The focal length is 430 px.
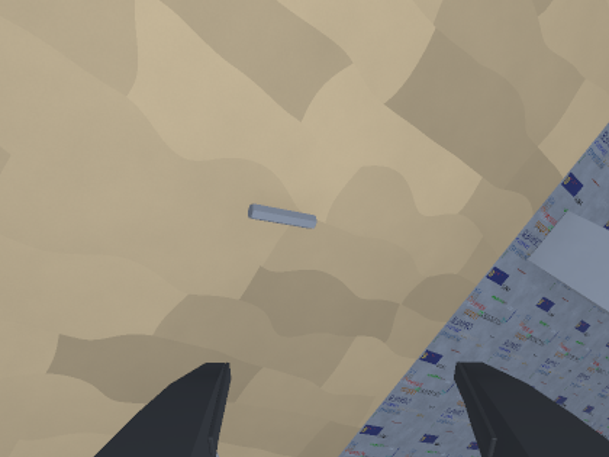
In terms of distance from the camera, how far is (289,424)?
290 mm

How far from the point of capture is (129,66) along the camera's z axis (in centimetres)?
15.5

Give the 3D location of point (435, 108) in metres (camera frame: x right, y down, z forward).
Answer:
(0.065, -0.059, 0.217)

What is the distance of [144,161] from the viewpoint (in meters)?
0.173

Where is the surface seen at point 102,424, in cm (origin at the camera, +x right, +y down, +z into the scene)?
(-10.8, 10.4, 22.7)

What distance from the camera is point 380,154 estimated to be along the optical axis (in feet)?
0.710

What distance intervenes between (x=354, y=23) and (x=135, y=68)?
0.293 ft

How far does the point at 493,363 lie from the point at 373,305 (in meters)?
1.682

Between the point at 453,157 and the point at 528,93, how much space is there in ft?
0.171

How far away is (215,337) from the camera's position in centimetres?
22.9

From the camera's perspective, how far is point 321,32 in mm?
177

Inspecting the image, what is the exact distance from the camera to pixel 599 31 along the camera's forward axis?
0.772 feet

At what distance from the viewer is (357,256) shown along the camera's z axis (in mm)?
242

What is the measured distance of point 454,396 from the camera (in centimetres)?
172.1

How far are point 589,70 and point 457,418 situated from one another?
186.6cm

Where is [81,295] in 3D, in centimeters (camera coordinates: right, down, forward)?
(-9.8, 2.9, 18.8)
